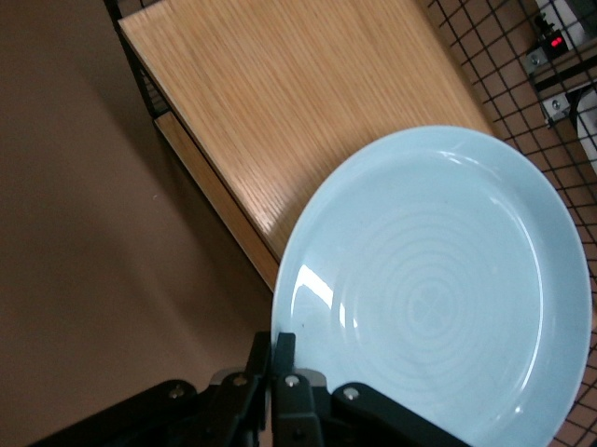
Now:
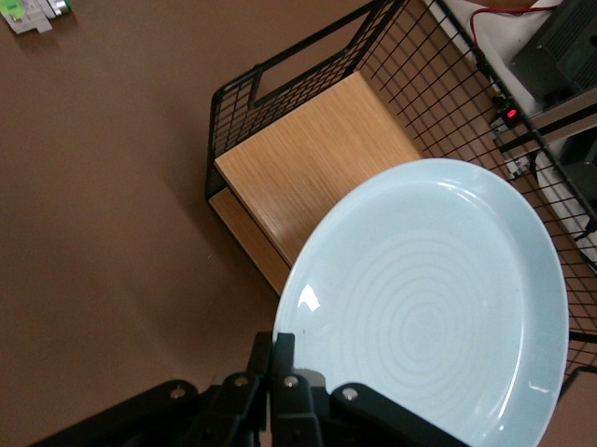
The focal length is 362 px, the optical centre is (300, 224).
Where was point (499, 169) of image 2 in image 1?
[531, 113]
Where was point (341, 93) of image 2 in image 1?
out of view
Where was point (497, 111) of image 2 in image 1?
[538, 37]
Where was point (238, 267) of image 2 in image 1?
[193, 212]
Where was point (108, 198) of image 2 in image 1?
[16, 110]
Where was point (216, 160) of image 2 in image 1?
[123, 22]
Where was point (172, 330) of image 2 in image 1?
[101, 287]
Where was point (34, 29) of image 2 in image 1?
out of view
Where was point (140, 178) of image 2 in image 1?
[62, 86]
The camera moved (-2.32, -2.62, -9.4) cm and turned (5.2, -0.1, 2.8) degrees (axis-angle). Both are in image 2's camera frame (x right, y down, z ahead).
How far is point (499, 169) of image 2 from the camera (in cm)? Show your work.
In image 1: (531, 113)
Lens distortion: small
With the camera's turn undone = (531, 113) rotated by (-5.2, 0.1, -2.8) degrees = (521, 137)
Shift in y = 137 - 169 = -32 px
Pixels from centre = 137 - 224 = -87 px
Depth = (focal length * move down - pixels from centre * move ahead) / shift = (362 * (-2.62) - (-87) * (-9.4)) / (-32) = (-948.44 - 817.8) / (-32) = -1766.24 / (-32) = 55.2 cm
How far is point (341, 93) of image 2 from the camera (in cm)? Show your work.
In image 1: out of view, so can't triangulate
Depth ~ 30.0 cm
